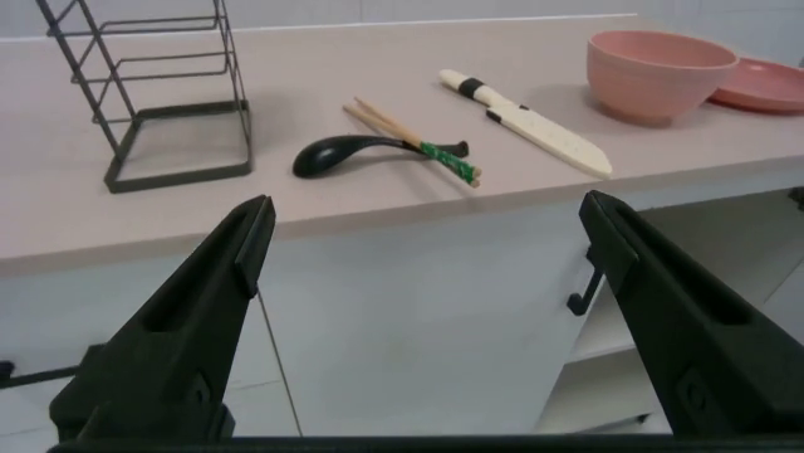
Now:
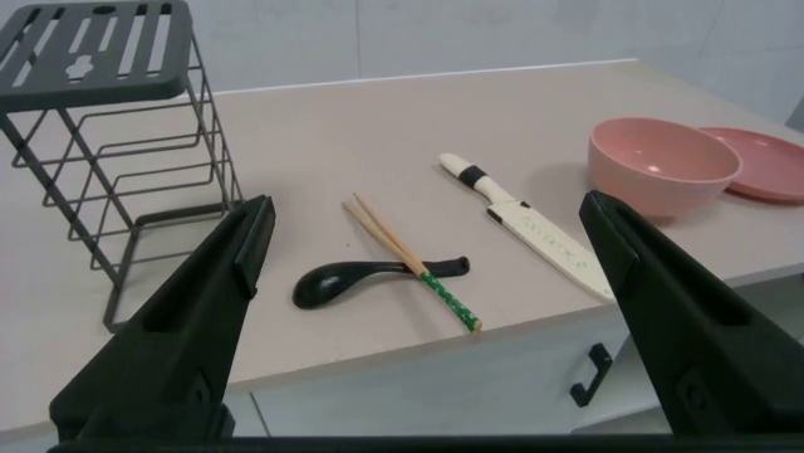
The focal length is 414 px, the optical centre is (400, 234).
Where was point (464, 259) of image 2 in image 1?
[464, 144]
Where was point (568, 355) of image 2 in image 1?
[566, 251]
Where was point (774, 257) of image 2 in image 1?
[770, 151]
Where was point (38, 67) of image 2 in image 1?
out of view
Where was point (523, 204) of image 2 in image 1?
[521, 107]
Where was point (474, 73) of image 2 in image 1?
[474, 22]
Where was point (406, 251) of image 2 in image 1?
[406, 132]
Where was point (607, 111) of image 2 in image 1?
hidden
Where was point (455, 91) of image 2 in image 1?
[455, 33]
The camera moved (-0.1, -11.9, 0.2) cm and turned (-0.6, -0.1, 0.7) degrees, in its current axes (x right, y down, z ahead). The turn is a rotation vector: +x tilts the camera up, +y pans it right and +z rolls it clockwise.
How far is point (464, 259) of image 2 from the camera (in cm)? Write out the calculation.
Match in image 1: (464, 144)
Lens distortion: small
With the camera's turn undone = (464, 144) rotated by (0.6, 0.1, -0.7) degrees = (464, 139)
Disparity in y = 139 - 259 = -120 px
Pixels from centre = 139 - 234 = -95 px
Depth = (focal length · move down - pixels from centre · move ahead) / disparity = (414 · (-11.9) - (-95) · 0.2) / (-120) = (-4926.6 - (-19)) / (-120) = -4907.6 / (-120) = 40.9 cm
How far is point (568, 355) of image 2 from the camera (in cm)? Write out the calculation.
Match in image 1: (566, 251)
Lens distortion: small
With the camera's turn undone = (566, 251) rotated by (0.6, 0.1, -0.7) degrees = (567, 245)
Disparity in y = 245 - 355 = -110 px
Pixels from centre = 245 - 234 = 11 px
Depth = (focal length · move down - pixels from centre · move ahead) / disparity = (414 · (-11.9) - 11 · 0.2) / (-110) = (-4926.6 - 2.2) / (-110) = -4928.8 / (-110) = 44.8 cm
